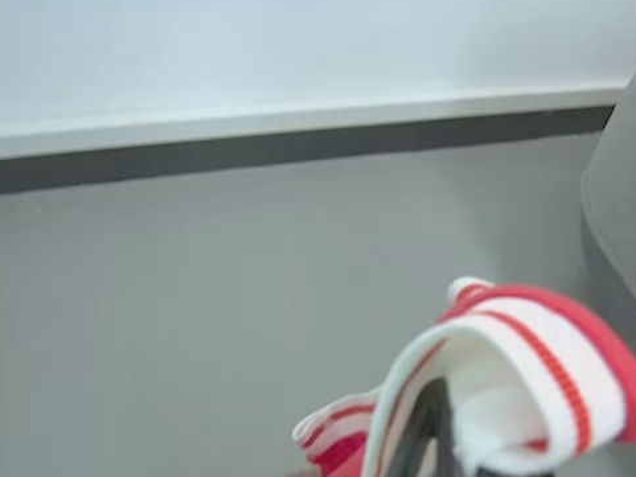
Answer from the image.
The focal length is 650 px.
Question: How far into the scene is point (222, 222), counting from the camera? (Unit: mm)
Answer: 655 mm.

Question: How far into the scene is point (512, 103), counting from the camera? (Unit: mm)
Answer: 733 mm.

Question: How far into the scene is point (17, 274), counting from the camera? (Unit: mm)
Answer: 598 mm.

